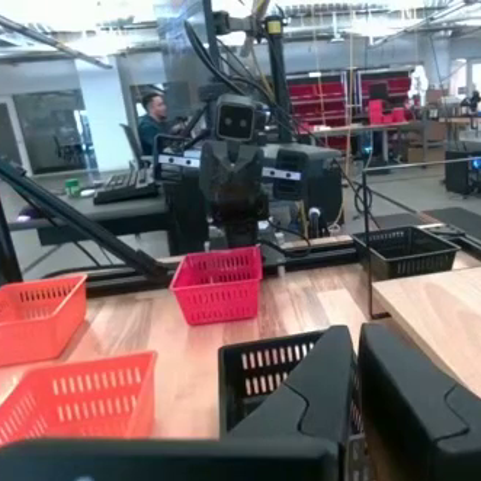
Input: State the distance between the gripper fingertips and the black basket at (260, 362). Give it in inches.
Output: approx 13.3 in
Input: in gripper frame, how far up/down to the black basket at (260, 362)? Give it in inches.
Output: down by 7.2 in
